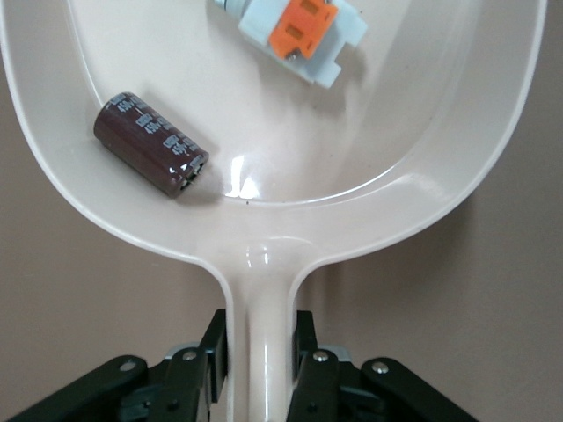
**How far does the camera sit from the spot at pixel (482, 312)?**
approximately 25.5 cm

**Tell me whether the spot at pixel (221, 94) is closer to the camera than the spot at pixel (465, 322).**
yes

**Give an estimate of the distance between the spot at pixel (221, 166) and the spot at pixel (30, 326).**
approximately 27.0 cm

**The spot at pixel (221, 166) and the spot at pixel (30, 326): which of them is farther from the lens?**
the spot at pixel (30, 326)

